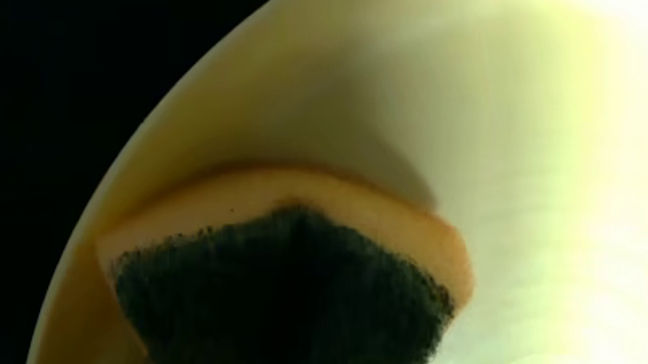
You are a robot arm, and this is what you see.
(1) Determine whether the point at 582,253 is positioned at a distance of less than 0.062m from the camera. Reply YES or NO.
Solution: NO
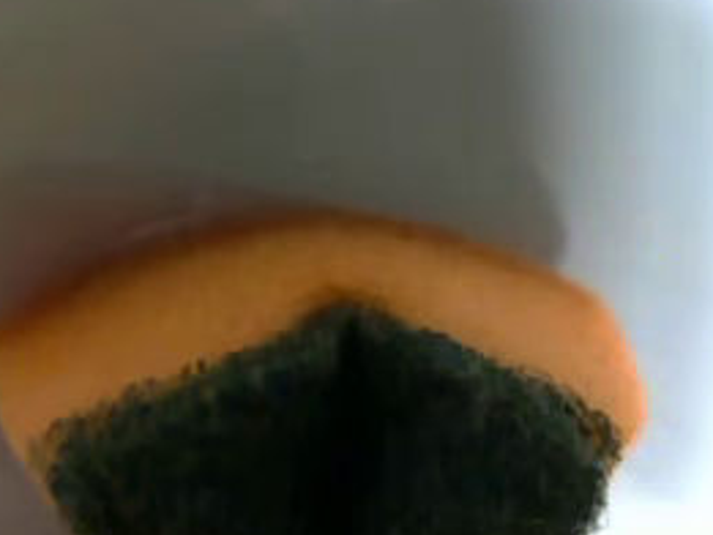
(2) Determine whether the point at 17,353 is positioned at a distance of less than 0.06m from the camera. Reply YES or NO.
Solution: NO
